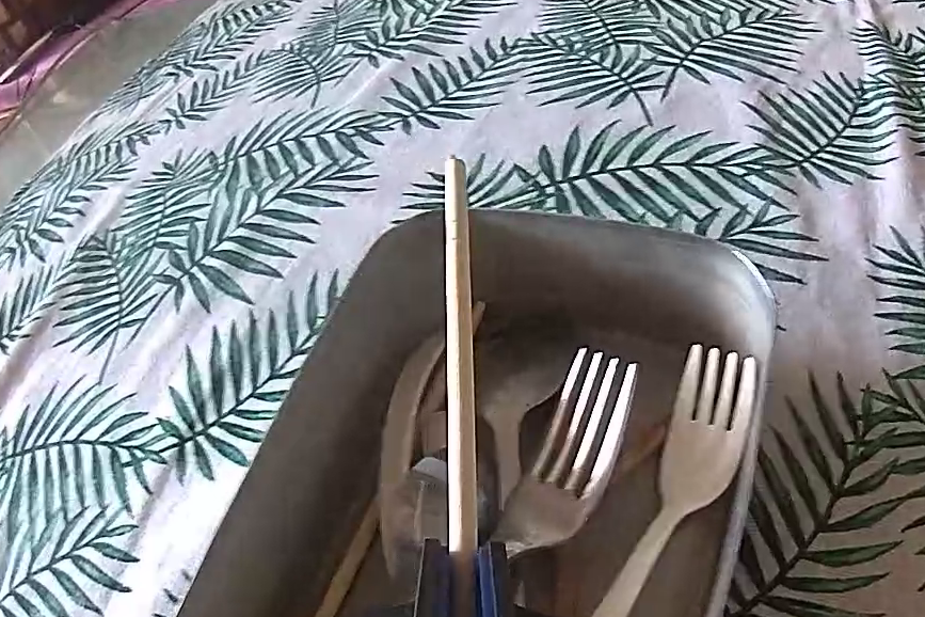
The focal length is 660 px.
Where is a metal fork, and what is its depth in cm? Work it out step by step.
Position in the image: (552, 502)
Edge pixels: (542, 447), (610, 478)
Span in the image = sqrt((610 - 542)**2 + (478 - 447)**2) = 75 px
Real span ~ 2.2 cm
Distance = focal length * real span / span in the image = 660 * 2.2 / 75 = 19.4 cm
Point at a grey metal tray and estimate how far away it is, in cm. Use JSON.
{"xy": [640, 295], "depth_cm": 19.5}
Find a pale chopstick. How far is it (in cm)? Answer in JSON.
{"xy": [457, 247], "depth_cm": 16.8}
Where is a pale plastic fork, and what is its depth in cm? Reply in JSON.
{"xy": [718, 391], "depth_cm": 18.6}
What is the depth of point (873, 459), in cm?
18.0
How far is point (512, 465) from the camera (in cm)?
19.6
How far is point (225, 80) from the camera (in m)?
0.433
